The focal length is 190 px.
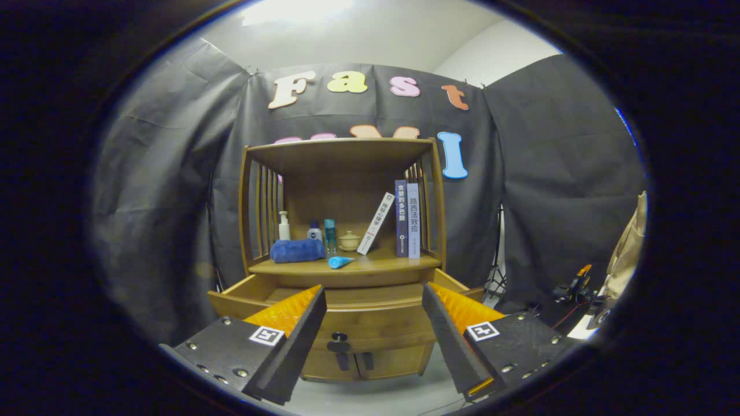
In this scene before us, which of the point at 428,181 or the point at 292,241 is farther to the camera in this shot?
the point at 428,181

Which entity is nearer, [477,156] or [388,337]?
[388,337]

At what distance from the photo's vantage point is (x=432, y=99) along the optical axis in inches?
37.21

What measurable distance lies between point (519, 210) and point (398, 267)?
3.183 ft

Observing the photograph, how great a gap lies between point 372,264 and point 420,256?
16.3 centimetres

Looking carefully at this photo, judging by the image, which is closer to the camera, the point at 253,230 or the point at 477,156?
the point at 253,230

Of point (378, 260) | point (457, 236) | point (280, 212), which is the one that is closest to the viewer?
point (378, 260)

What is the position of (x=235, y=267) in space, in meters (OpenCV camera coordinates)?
(-0.631, 0.272, 0.660)

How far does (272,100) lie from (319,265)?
1047mm

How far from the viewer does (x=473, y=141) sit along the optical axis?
38.23 inches

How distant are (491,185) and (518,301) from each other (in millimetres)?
1030

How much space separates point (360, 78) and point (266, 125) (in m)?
0.655

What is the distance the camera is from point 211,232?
2.022ft

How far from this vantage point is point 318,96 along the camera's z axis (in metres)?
0.820

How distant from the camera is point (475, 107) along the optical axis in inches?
39.48

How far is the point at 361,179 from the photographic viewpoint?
0.811 m

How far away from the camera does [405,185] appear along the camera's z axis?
1.885 ft

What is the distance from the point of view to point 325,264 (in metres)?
0.517

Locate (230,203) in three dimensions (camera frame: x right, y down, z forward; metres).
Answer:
(-0.647, -0.063, 0.676)

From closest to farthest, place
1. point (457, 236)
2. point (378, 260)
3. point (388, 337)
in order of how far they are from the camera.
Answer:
point (388, 337)
point (378, 260)
point (457, 236)

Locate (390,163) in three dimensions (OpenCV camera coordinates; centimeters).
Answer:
(6.2, -22.8, 69.7)

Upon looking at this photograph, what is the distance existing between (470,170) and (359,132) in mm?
646

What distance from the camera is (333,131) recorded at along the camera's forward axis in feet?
2.675
